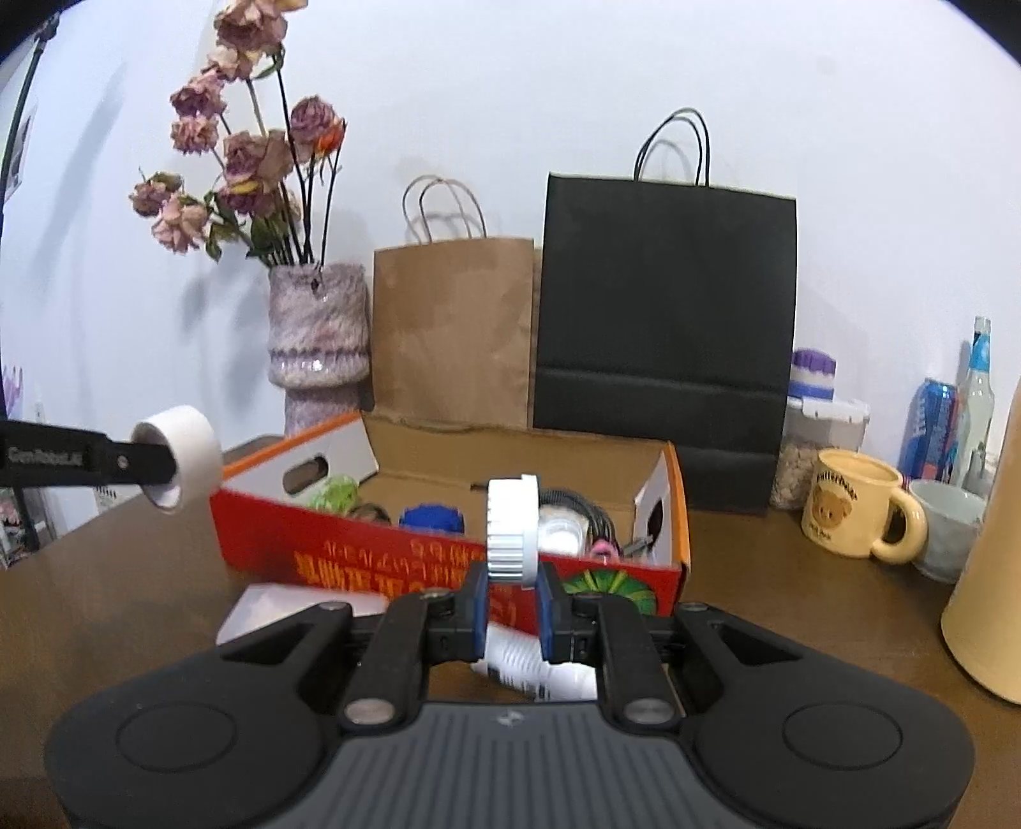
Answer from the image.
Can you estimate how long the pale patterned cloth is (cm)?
Pale patterned cloth not visible.
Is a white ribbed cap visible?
Yes.
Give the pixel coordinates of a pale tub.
(268, 608)
